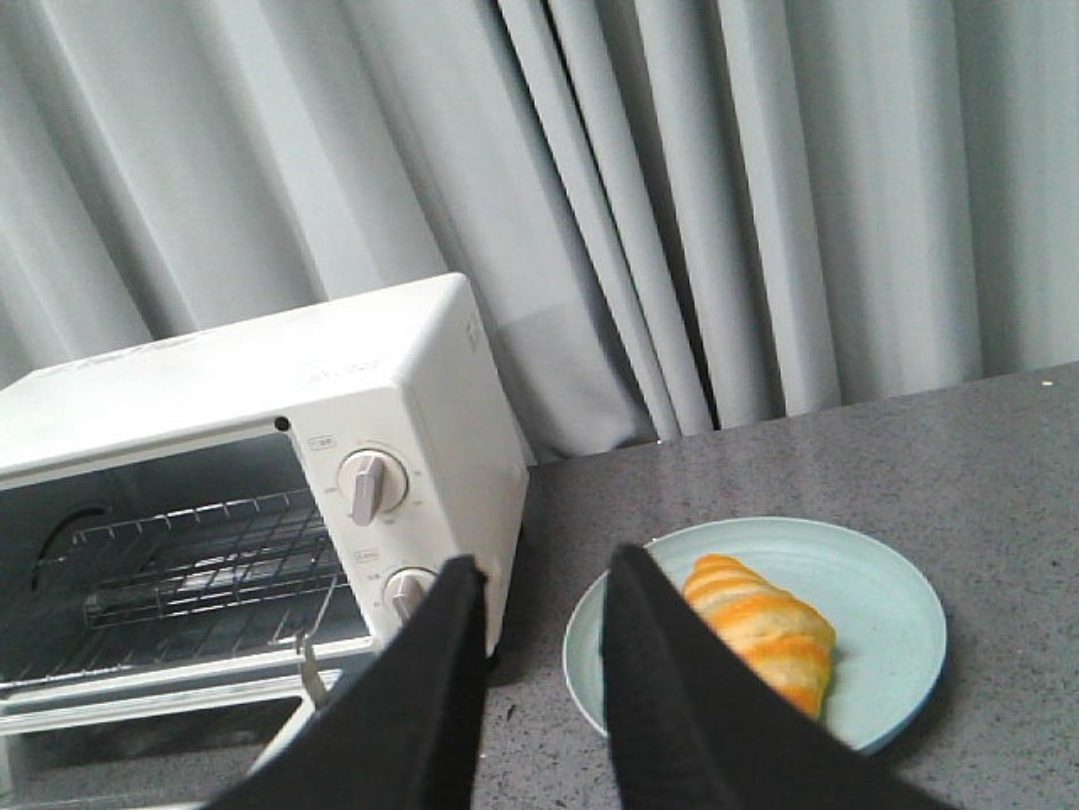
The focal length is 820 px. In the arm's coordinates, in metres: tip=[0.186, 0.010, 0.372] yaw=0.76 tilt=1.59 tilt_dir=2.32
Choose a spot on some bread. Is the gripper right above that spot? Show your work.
Bread: at (762, 630)
Where the gripper would land: below the image
Gap right in the image ~ 0.052 m
Gap up in the image ~ 0.246 m
Image right, in the arm's axes = (cos(yaw), sin(yaw)) = (cos(0.76), sin(0.76)) = (0.725, 0.689)
Image up, in the arm's axes = (-sin(yaw), cos(yaw)) = (-0.689, 0.725)
Move = gap right * image right + gap up * image up = 0.052 * (0.725, 0.689) + 0.246 * (-0.689, 0.725) = (-0.132, 0.214) m
Target = tip + move = (0.186, 0.010) + (-0.132, 0.214) = (0.054, 0.224) m
Length of the move = sqrt((-0.132)**2 + 0.214**2) = 0.251 m
Lined up (within 0.02 m)? 0.251 >= 0.02, so no
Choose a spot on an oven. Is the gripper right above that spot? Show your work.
Oven: at (424, 424)
Where the gripper would land: below the image
Gap right in the image ~ -0.086 m
Gap up in the image ~ 0.306 m
Image right, in the arm's axes = (cos(yaw), sin(yaw)) = (cos(0.76), sin(0.76)) = (0.725, 0.689)
Image up, in the arm's axes = (-sin(yaw), cos(yaw)) = (-0.689, 0.725)
Move = gap right * image right + gap up * image up = -0.086 * (0.725, 0.689) + 0.306 * (-0.689, 0.725) = (-0.273, 0.163) m
Target = tip + move = (0.186, 0.010) + (-0.273, 0.163) = (-0.087, 0.173) m
Length of the move = sqrt((-0.273)**2 + 0.163**2) = 0.318 m
Lined up (within 0.02 m)? 0.318 >= 0.02, so no
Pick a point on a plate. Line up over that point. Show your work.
Plate: at (877, 626)
Where the gripper would land: below the image
Gap right in the image ~ 0.116 m
Gap up in the image ~ 0.280 m
Image right, in the arm's axes = (cos(yaw), sin(yaw)) = (cos(0.76), sin(0.76)) = (0.725, 0.689)
Image up, in the arm's axes = (-sin(yaw), cos(yaw)) = (-0.689, 0.725)
Move = gap right * image right + gap up * image up = 0.116 * (0.725, 0.689) + 0.280 * (-0.689, 0.725) = (-0.109, 0.283) m
Target = tip + move = (0.186, 0.010) + (-0.109, 0.283) = (0.077, 0.293) m
Length of the move = sqrt((-0.109)**2 + 0.283**2) = 0.303 m
Lined up before the move (within 0.02 m)? 0.303 >= 0.02, so no
